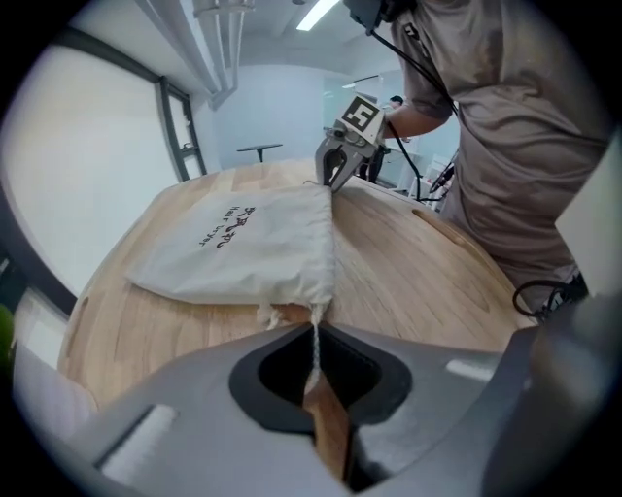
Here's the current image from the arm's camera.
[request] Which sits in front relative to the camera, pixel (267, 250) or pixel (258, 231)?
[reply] Pixel (267, 250)
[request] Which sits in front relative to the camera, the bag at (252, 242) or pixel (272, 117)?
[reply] The bag at (252, 242)
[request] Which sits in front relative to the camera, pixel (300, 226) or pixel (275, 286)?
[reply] Pixel (275, 286)
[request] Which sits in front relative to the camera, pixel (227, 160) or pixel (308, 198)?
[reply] Pixel (308, 198)
